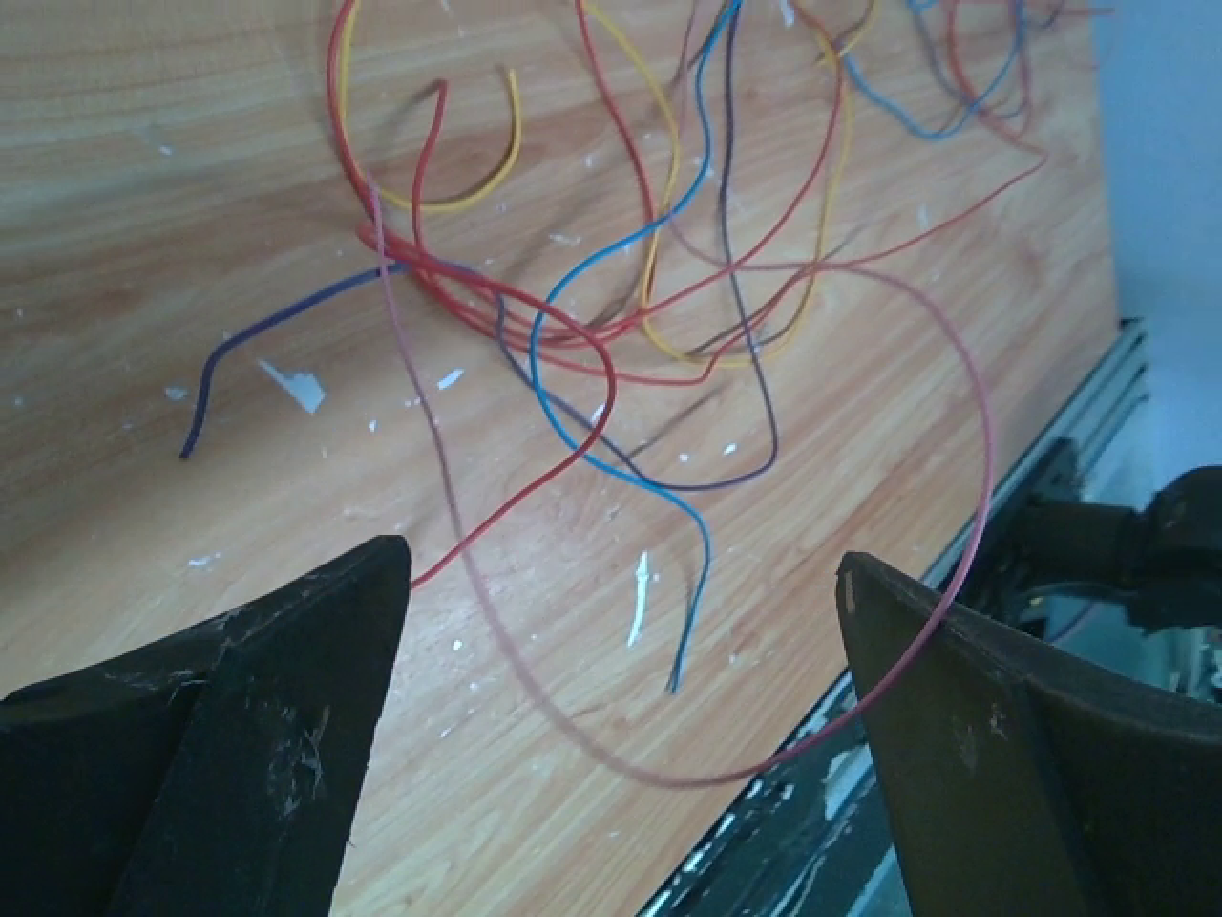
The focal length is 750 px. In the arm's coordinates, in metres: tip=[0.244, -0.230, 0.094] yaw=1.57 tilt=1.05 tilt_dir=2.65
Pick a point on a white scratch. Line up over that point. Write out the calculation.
White scratch: pixel (302, 386)
Going straight down, the gripper lands at: (433, 524)
Error right in the picture ~ -0.037 m
Error up in the picture ~ 0.036 m
Picture right, in the arm's axes = (cos(yaw), sin(yaw)) = (cos(1.57), sin(1.57)) = (0.001, 1.000)
Picture up, in the arm's axes = (-sin(yaw), cos(yaw)) = (-1.000, 0.001)
Move = error right * picture right + error up * picture up = -0.037 * (0.001, 1.000) + 0.036 * (-1.000, 0.001) = (-0.036, -0.037) m
Target = tip + move = (0.244, -0.230) + (-0.036, -0.037) = (0.208, -0.267) m
Distance to move = sqrt((-0.036)**2 + (-0.037)**2) = 0.052 m
Already lined up (within 0.02 m)? 0.052 >= 0.02, so no
